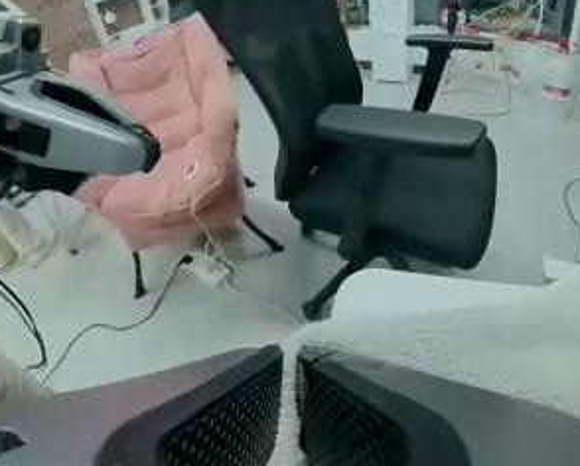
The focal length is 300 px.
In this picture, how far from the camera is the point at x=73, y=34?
2.38 m
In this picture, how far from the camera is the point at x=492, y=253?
1.03 m
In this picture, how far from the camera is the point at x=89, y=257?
1.35 m
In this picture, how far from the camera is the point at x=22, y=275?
1.33 m
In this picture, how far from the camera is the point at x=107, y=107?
0.17 m
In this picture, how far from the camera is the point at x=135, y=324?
1.06 m
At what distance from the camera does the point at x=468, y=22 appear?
1.89 m
